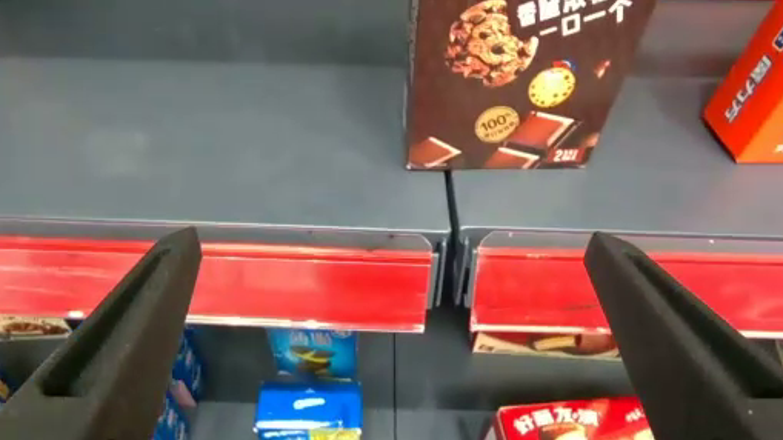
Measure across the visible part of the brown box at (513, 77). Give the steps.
Actual span ≈ 9.1 cm
Opposite edges: (409, 77), (623, 77)
Apparent span = 623 - 409 = 214 px
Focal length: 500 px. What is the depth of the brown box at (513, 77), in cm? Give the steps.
Depth = focal length * actual span / apparent span = 500 * 9.1 / 214 = 21.3 cm
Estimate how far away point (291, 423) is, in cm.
46.4
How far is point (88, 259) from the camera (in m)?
0.226
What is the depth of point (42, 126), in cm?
27.4
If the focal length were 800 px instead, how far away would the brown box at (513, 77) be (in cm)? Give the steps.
Depth = focal length * actual span / apparent span = 800 * 9.1 / 214 = 34.0 cm
